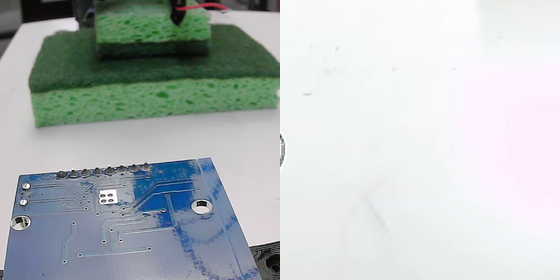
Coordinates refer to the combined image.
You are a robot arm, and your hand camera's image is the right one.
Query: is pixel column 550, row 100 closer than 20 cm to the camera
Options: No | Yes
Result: No
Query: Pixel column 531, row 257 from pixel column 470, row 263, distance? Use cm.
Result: 1.8 cm
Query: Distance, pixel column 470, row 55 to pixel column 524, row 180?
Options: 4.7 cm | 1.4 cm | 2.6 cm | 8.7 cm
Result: 4.7 cm
